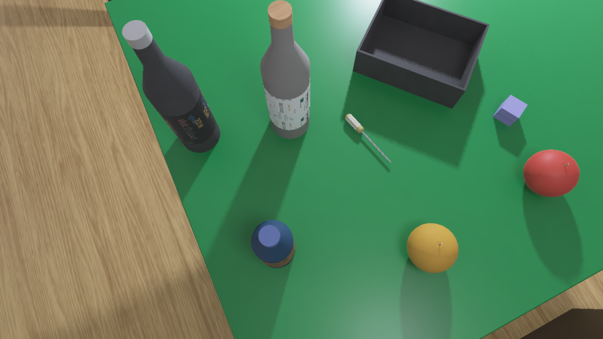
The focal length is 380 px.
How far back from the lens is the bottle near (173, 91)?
Close to 53.7 cm.
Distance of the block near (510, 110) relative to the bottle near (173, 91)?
Looks like 60.0 cm.
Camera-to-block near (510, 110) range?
That's 70.5 cm.
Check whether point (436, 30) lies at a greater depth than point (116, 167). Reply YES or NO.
NO
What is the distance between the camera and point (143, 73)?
Its depth is about 52.3 cm.
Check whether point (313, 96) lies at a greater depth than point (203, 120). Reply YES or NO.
YES
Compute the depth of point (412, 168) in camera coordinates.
Roughly 70.7 cm.
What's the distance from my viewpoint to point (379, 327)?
Its depth is about 61.6 cm.
